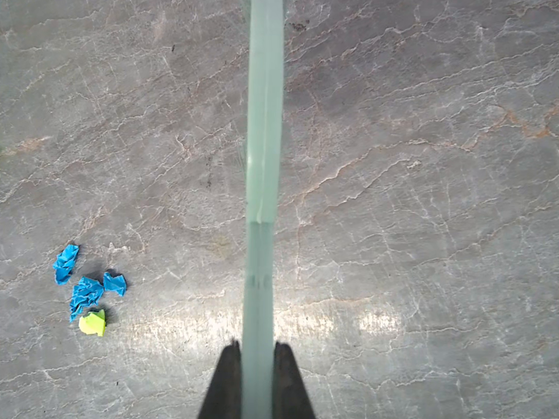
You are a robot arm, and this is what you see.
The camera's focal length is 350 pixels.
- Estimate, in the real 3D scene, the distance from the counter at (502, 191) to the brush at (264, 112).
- That's roughly 24.4 cm.
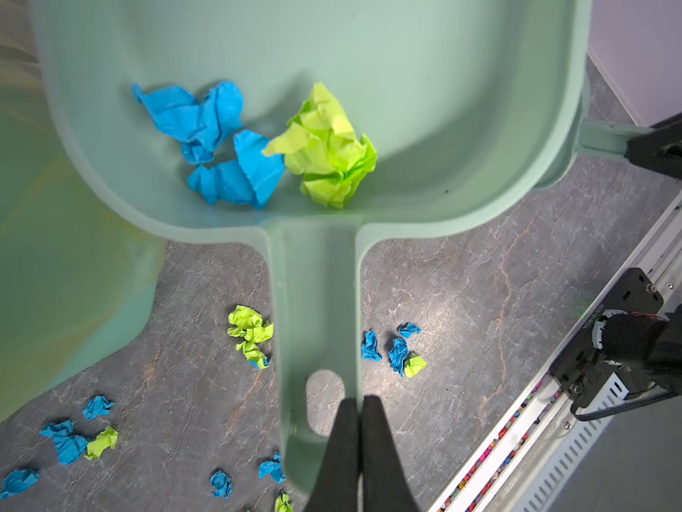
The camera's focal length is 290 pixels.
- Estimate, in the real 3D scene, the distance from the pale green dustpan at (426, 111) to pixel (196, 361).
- That's roughly 33.2 cm.
